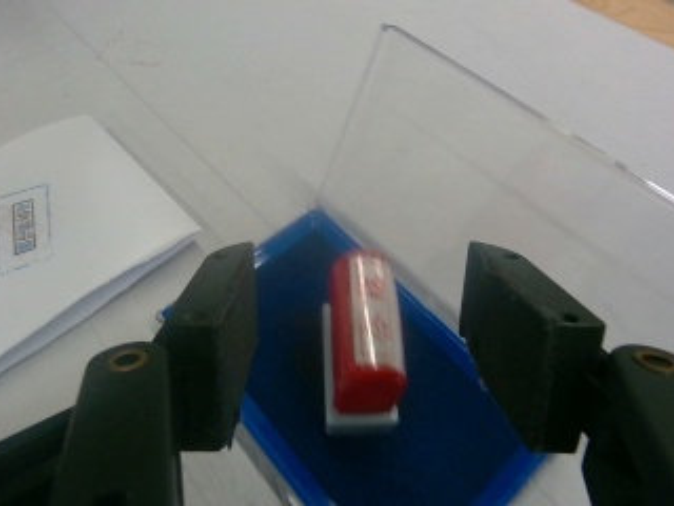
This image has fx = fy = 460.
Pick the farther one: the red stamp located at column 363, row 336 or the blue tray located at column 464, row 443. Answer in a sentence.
Between the blue tray located at column 464, row 443 and the red stamp located at column 363, row 336, the one that lies farther from the camera is the blue tray.
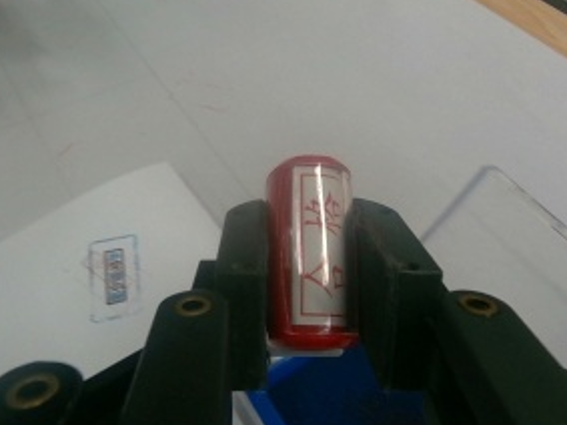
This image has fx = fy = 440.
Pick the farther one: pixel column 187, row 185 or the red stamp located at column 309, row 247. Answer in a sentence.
Between the red stamp located at column 309, row 247 and pixel column 187, row 185, the one that lies farther from the camera is pixel column 187, row 185.
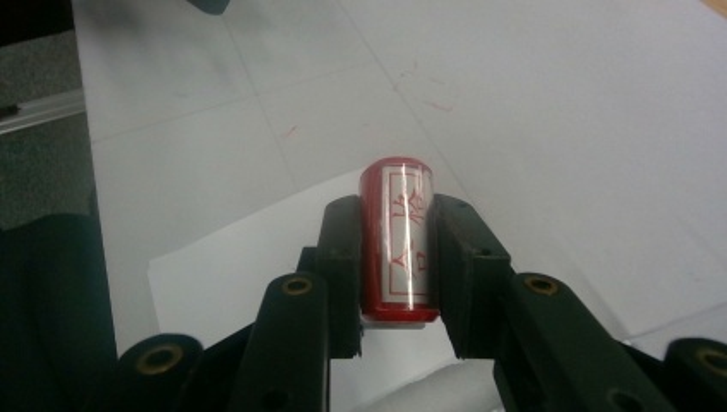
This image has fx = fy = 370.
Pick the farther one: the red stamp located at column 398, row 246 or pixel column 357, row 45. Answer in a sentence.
Between pixel column 357, row 45 and the red stamp located at column 398, row 246, the one that lies farther from the camera is pixel column 357, row 45.
